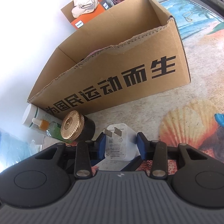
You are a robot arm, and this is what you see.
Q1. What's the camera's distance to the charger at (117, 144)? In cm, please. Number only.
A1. 12.9

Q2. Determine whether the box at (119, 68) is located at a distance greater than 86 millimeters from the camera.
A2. yes

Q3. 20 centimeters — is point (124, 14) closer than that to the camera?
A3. no

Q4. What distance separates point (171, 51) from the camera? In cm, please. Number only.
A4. 11.9

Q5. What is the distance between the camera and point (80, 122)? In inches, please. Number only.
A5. 8.4

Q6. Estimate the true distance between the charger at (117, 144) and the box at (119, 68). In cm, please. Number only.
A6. 8.9

